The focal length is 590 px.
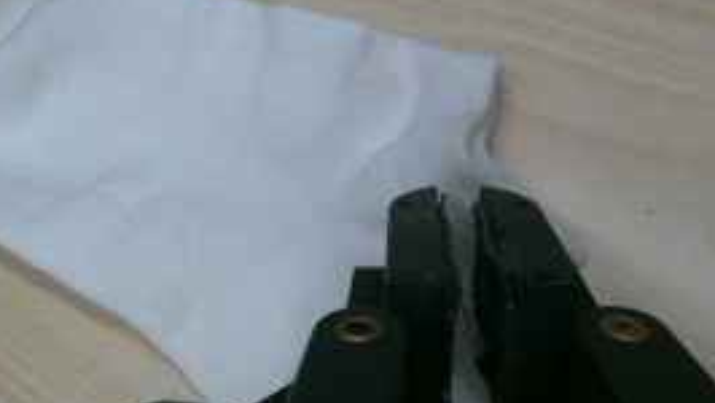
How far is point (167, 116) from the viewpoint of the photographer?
0.147m

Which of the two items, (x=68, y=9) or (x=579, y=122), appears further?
(x=68, y=9)

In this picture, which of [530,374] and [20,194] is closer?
[530,374]

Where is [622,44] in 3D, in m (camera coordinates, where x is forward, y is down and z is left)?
(0.128, -0.036, -0.060)

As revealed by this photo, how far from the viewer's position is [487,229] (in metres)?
0.087

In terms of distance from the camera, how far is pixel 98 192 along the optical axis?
143mm

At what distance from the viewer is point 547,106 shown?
126 millimetres

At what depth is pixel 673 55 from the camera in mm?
124

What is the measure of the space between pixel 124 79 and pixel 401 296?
0.111 meters

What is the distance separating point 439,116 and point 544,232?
0.040 meters

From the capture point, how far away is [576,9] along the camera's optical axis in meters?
0.134

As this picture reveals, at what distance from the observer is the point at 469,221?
0.323 feet

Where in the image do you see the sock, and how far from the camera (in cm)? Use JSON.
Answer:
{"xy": [149, 162], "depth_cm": 14.3}

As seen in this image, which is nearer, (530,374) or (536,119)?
(530,374)

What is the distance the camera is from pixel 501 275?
0.077 metres

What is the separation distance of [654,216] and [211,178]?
96 mm

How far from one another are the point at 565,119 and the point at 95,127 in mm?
113

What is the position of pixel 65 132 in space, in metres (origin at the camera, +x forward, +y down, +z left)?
(0.152, -0.017, 0.072)
